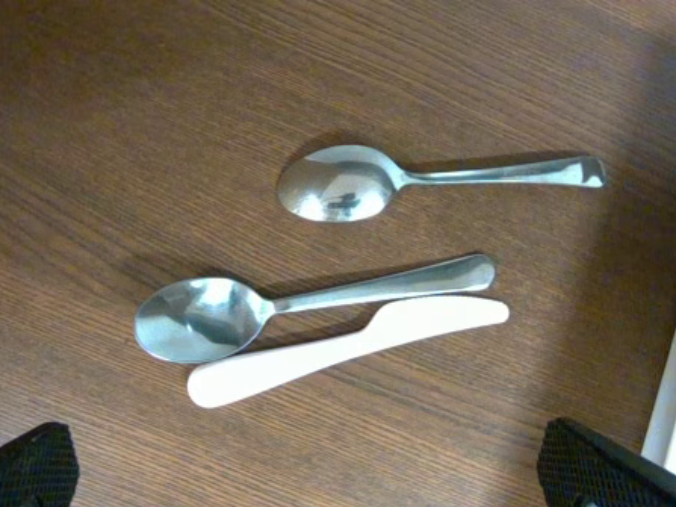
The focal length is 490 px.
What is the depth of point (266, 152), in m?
0.27
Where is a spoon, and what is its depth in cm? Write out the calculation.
Location: (338, 186)
Endpoints: (279, 183), (602, 183)
Apparent span = 602 − 279 = 323 px
Actual span ≈ 18.9 cm
Distance from the camera = focal length × actual span / apparent span = 490 × 18.9 / 323 = 28.7 cm
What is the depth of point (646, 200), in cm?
28.8
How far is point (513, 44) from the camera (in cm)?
29.3
